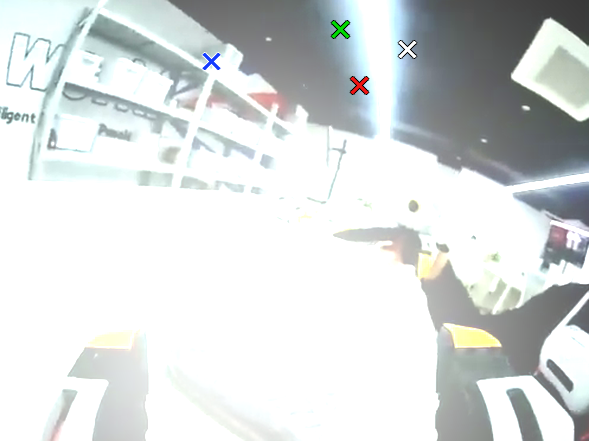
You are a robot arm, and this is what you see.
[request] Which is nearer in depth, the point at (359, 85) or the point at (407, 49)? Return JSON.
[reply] {"result": "point at (407, 49)"}
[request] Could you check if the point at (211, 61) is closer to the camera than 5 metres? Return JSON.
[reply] {"result": true}
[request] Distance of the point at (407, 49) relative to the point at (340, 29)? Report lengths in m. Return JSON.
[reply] {"result_m": 0.84}
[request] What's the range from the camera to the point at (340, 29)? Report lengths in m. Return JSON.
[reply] {"result_m": 2.30}
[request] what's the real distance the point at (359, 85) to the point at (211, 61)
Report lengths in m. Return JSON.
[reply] {"result_m": 2.43}
